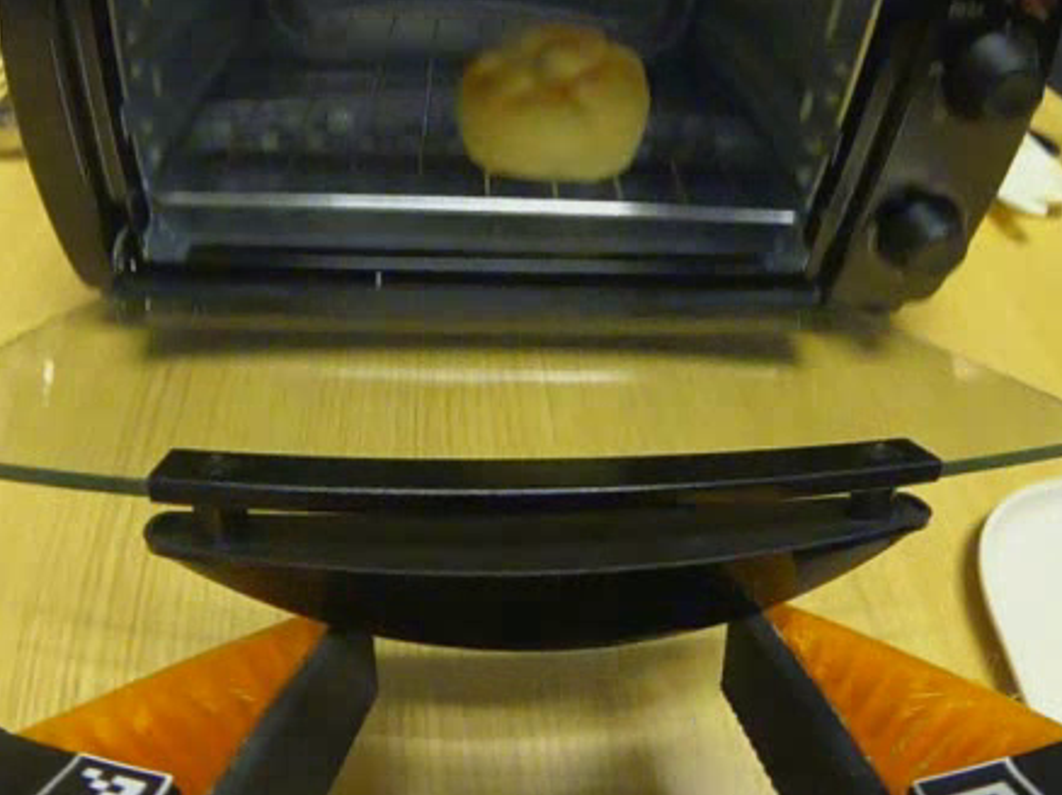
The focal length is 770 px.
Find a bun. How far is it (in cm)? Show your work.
Position in the image: (551, 105)
Edges: (457, 103), (648, 103)
Size in pixels = 648 - 457 = 191 px
Actual size: about 7.0 cm
Depth = focal length * actual size / size in pixels = 770 * 7.0 / 191 = 28.2 cm
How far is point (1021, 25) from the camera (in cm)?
21.0
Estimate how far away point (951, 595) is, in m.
0.210
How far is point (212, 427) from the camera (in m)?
0.234
